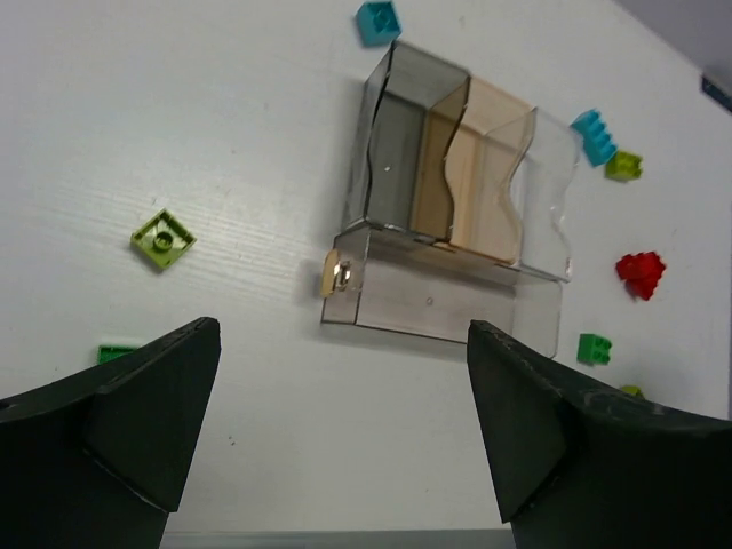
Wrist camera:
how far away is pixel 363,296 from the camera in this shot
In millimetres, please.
approx. 411 mm
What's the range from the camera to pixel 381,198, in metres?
approx. 0.424 m
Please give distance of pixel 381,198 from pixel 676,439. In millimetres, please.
approx. 385 mm
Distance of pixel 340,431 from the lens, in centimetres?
approx. 39.2 cm
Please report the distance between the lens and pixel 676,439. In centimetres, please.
approx. 5.1 cm
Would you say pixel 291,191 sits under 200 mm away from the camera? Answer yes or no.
no
